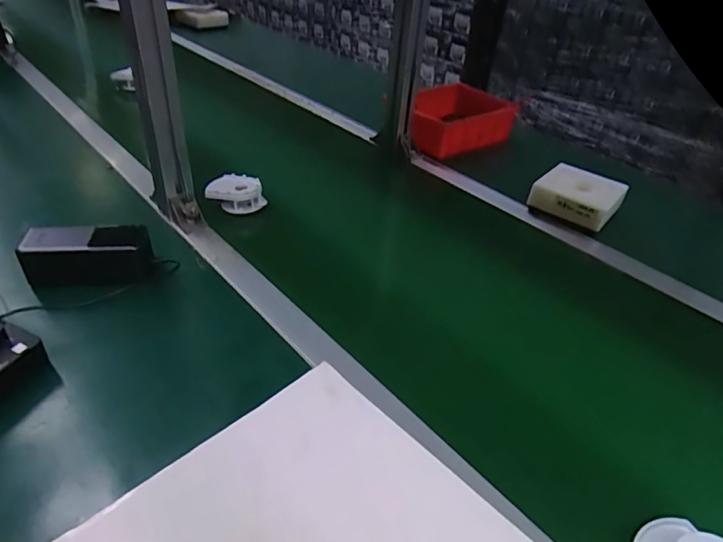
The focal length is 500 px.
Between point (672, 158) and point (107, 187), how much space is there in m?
1.933

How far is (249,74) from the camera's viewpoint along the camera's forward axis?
1211 mm

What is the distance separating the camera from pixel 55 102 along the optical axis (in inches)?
41.57

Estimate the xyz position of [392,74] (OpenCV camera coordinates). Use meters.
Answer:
(0.055, -0.355, 0.892)

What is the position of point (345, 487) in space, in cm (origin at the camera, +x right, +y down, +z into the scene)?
(-1.3, 17.6, 40.2)

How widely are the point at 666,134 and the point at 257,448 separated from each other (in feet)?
6.563

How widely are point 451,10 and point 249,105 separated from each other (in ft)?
5.248

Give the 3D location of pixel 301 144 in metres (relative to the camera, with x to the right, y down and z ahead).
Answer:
(-0.135, -0.282, 1.104)

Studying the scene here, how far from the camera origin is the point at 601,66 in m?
1.902

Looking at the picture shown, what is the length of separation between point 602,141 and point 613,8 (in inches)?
18.85

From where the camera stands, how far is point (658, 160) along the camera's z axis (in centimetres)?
190.4

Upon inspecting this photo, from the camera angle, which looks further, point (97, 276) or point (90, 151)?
point (90, 151)

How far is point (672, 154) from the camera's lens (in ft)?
6.132

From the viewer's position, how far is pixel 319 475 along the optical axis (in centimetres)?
40.8

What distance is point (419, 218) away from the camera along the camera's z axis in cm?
104.7

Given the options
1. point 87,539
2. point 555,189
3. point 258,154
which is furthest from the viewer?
point 258,154

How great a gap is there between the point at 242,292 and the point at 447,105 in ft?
2.491

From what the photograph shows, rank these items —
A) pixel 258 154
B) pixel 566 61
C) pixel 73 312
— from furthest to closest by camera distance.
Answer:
pixel 566 61 → pixel 258 154 → pixel 73 312

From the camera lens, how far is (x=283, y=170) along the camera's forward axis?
3.664 feet

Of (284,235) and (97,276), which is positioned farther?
(284,235)

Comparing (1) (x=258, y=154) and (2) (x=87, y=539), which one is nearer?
(2) (x=87, y=539)

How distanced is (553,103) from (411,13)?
58.69 inches

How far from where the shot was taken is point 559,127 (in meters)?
2.092
